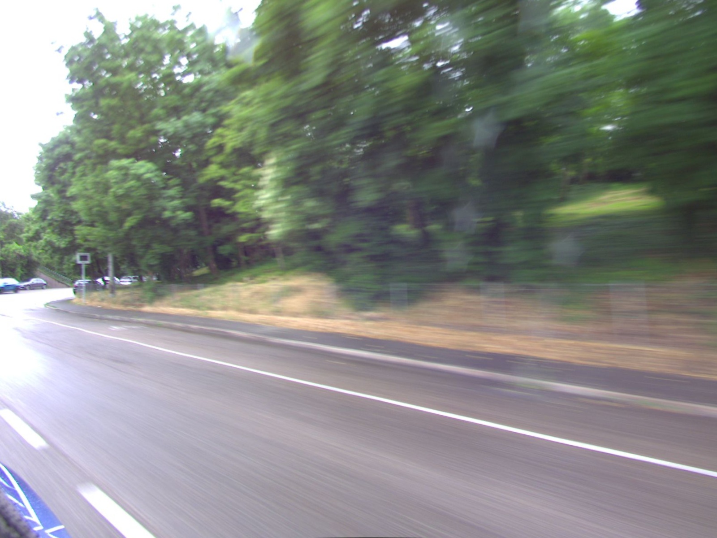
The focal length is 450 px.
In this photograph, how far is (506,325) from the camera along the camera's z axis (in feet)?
29.3

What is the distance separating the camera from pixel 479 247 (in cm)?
1049

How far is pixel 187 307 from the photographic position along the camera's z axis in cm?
1865

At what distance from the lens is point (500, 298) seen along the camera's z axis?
10.1 meters

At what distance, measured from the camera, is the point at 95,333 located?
47.1 ft

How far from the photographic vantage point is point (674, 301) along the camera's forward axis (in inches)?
302

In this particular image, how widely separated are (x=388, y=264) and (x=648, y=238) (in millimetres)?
6276

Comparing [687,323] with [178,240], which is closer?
[687,323]

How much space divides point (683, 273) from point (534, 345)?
3.23 m

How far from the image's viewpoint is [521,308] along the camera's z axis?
372 inches

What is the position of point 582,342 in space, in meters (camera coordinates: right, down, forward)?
(3.97, 1.27, 7.80)

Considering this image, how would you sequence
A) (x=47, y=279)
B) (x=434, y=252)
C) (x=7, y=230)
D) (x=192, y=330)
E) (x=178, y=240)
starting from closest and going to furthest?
1. (x=192, y=330)
2. (x=434, y=252)
3. (x=178, y=240)
4. (x=7, y=230)
5. (x=47, y=279)

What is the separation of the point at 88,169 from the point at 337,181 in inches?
732

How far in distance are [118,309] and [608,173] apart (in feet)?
78.8

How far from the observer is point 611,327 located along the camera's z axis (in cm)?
763

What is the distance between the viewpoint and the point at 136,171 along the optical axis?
1813 centimetres

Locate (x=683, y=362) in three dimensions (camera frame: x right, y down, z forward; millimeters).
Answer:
(4892, 1365, 6578)

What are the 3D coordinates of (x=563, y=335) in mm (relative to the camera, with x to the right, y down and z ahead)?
(3769, 1181, 8067)

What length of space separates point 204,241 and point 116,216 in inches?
194

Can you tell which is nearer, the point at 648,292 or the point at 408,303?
the point at 648,292

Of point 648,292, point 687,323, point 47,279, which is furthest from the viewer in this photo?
point 47,279

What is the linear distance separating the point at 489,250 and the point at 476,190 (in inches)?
55.9

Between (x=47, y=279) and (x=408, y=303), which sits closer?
(x=408, y=303)
